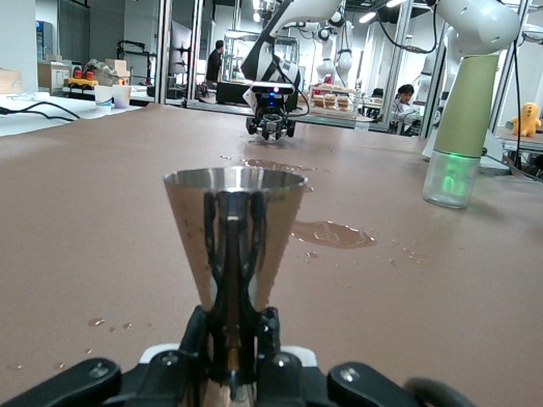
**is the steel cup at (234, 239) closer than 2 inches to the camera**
no

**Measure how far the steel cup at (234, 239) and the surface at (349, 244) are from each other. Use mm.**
It's about 338 millimetres.

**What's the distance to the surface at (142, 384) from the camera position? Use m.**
I'd say 0.106 metres.

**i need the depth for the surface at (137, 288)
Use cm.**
Approximately 29.3 centimetres.

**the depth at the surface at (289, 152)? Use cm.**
Somewhere near 96.2 centimetres.

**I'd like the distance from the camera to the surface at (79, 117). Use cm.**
106.2 centimetres, roughly.

